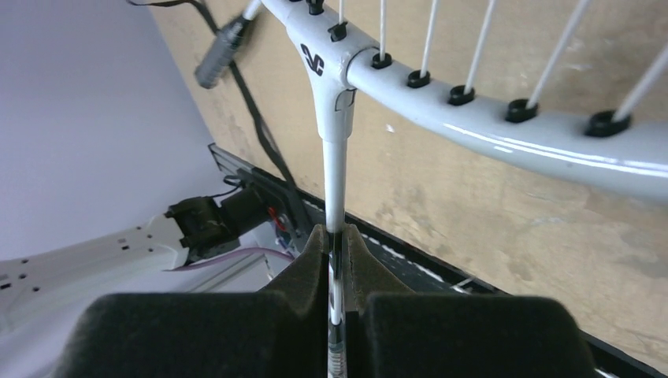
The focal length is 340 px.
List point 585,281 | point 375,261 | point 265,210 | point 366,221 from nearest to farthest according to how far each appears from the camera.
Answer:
point 375,261 → point 585,281 → point 366,221 → point 265,210

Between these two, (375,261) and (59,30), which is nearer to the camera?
(375,261)

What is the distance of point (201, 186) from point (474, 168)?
27.99 inches

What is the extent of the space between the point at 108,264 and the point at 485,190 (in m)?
0.398

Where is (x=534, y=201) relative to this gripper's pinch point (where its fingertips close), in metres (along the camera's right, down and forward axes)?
(0.088, -0.012, 0.002)

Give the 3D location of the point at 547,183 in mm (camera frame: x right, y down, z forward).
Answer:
(86, -5, 142)

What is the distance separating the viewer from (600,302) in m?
0.149

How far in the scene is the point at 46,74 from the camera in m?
0.576

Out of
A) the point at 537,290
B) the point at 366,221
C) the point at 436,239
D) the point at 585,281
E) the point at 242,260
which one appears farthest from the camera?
the point at 242,260

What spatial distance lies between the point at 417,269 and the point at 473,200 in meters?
0.101

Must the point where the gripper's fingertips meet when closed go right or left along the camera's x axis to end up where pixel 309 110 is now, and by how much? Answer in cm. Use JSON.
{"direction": "left", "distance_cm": 2.4}

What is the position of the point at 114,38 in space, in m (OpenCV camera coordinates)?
(-0.410, -0.283, 0.613)

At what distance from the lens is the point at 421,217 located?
0.230m

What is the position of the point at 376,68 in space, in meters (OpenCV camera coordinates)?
(0.009, -0.030, 0.082)

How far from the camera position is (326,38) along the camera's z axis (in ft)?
0.281

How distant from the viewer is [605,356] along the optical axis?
0.529 feet

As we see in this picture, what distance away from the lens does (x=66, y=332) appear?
2.287 feet

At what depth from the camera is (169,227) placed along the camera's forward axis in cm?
43.3

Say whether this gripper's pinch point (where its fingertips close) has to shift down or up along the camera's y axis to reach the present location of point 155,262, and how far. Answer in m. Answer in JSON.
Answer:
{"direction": "down", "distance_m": 0.068}

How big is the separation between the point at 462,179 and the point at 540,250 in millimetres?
51

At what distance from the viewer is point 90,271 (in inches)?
14.35

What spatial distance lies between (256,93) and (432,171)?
24.1 centimetres

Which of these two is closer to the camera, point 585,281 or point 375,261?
point 375,261

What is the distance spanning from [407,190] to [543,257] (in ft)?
0.295

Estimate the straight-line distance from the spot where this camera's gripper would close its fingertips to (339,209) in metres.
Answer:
0.027

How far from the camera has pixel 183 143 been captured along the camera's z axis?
0.725 metres

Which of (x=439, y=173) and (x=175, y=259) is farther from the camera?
(x=175, y=259)
